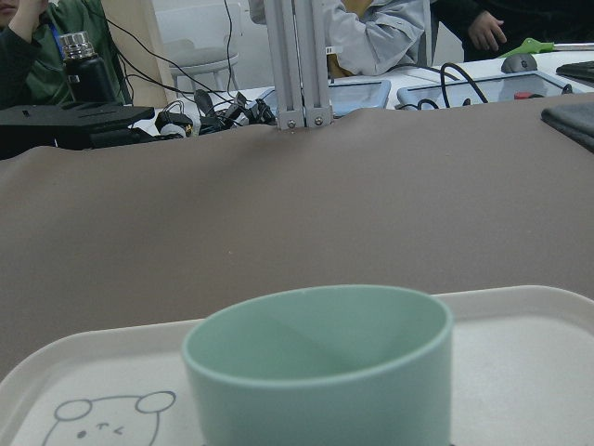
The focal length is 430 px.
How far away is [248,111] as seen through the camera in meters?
0.82

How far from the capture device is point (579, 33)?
146.9 cm

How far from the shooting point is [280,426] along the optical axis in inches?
5.54

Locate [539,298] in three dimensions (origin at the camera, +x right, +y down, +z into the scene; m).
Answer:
(0.128, 0.039, 0.228)

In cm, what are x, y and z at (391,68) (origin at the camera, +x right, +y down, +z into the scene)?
(26.0, -43.6, 119.7)

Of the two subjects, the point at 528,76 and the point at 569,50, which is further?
the point at 569,50

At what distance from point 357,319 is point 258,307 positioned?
0.05 metres

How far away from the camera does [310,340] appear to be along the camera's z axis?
0.20m

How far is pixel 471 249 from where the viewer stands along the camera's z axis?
290 mm

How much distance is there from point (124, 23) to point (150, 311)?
3.264 feet

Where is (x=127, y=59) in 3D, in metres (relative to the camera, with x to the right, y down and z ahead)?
(-0.427, -0.418, 1.083)

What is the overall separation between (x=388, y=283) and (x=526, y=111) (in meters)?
0.35

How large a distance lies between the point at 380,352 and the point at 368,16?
3.842 feet

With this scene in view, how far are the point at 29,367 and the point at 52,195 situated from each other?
0.27 metres

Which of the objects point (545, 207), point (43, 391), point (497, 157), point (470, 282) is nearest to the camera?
point (43, 391)

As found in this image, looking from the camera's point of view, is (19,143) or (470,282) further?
(19,143)

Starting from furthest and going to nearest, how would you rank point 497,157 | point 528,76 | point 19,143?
1. point 528,76
2. point 19,143
3. point 497,157

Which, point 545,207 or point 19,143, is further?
point 19,143

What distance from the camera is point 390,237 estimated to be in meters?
0.31

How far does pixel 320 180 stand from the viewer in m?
0.41

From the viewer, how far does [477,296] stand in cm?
23.2

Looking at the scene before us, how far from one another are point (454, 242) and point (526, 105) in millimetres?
318

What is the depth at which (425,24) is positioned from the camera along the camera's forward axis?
1.22 m
